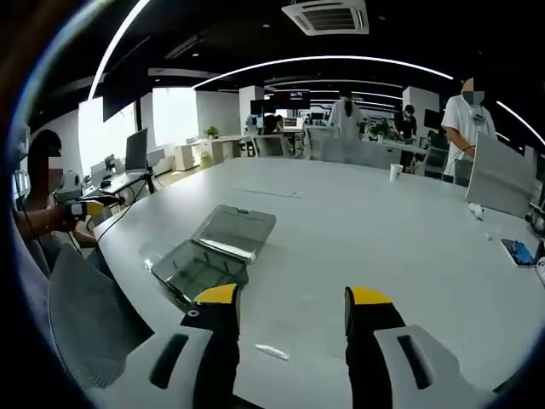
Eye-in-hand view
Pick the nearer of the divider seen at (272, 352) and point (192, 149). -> The divider seen at (272, 352).
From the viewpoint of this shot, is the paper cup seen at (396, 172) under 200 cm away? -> Yes
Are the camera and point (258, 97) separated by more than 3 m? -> Yes
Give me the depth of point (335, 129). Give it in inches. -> Point (335, 129) sits about 72.3 in away.
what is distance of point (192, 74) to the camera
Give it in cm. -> It's 331.8 cm away.
